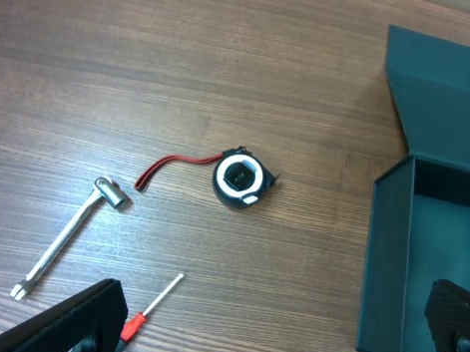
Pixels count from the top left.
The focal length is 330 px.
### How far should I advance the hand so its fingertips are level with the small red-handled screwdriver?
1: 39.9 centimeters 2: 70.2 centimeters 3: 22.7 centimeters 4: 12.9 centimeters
4

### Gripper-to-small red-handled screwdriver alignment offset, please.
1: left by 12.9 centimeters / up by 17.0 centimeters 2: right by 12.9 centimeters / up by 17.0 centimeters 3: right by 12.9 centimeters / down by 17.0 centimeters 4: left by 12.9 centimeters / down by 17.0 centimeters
4

